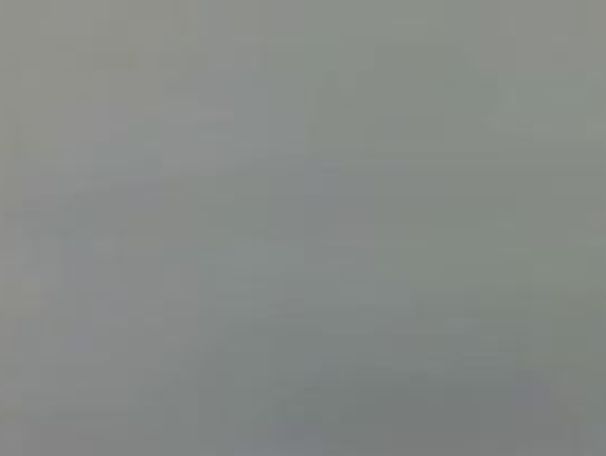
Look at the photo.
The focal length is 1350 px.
(1) Given 300 mm, is the surface at 461,168 nearer the camera than that? Answer yes or no.
Solution: no
(2) Find the distance between the surface at 325,223 and the camera. Measure in millimetres.
Solution: about 538 mm
(3) what is distance of the surface at 589,109 to the camera
Measure in millimetres.
Solution: about 552 mm
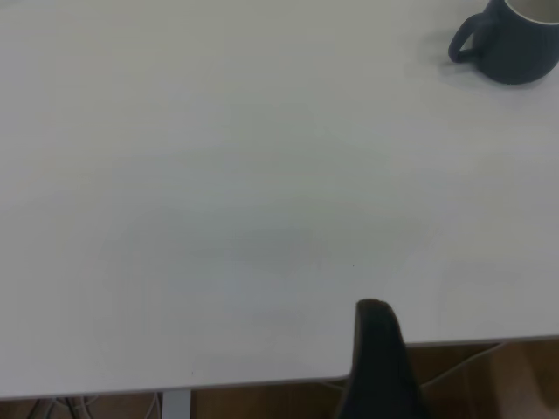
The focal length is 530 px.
(4) Given 800 mm, is the surface at 110,388 nearer the camera than that? Answer yes or no.
Solution: yes
(5) Find the distance between the surface at 146,171 and the camera. Measure in millimetres.
Solution: about 534 mm
(6) what is distance of the surface at 149,22 to the camera
Measure in millimetres.
Solution: about 616 mm
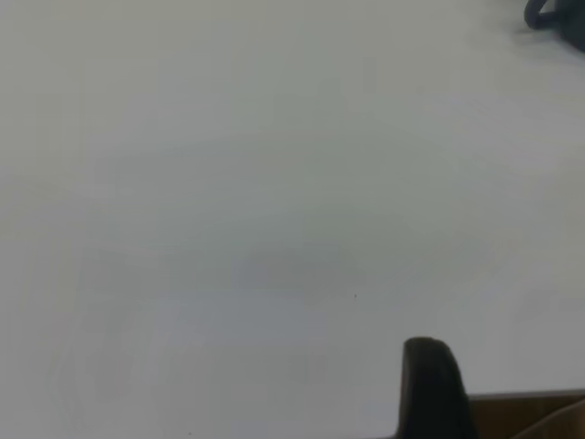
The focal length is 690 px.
(7) Given 900 mm, is the surface at 534,255 nearer the camera than that? Answer yes or no.
Solution: yes
(8) Find the distance between the surface at 340,7 and the camera. Measure in millimetres.
Solution: about 603 mm
(9) what is distance of the surface at 199,403 to the camera
Measure in millimetres.
Solution: about 461 mm
